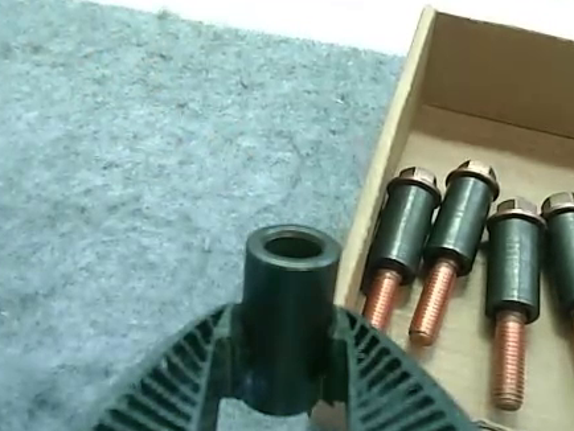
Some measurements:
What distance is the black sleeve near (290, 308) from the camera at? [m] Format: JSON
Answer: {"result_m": 0.113}
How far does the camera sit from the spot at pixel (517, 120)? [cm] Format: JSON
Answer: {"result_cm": 25.8}
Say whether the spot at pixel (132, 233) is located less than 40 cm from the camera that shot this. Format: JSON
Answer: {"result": true}
